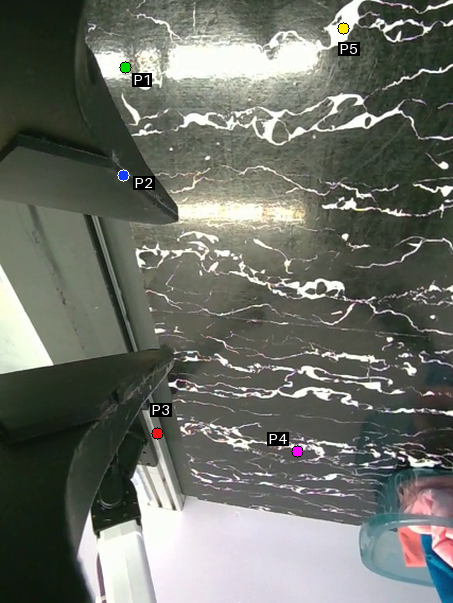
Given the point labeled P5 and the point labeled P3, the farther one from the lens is the point labeled P3.
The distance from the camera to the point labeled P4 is 61.6 centimeters.
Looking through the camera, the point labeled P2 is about 8.9 centimeters away.
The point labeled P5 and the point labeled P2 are 23.6 centimeters apart.
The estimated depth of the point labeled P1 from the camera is 29.0 centimeters.
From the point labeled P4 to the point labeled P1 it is 53.9 centimeters.
